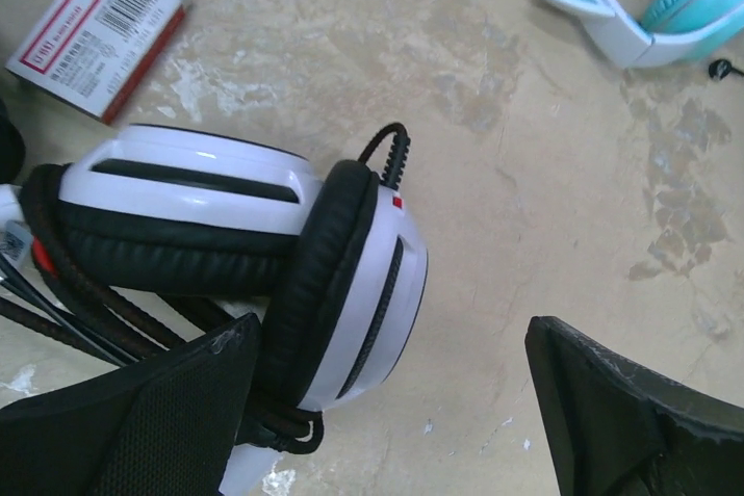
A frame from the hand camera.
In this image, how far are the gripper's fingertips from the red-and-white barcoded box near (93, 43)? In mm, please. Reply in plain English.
From the fingertips, the distance to the red-and-white barcoded box near (93, 43) comes to 189 mm.

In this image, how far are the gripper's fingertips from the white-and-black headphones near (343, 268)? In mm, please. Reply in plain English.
From the fingertips, the distance to the white-and-black headphones near (343, 268) comes to 27 mm.

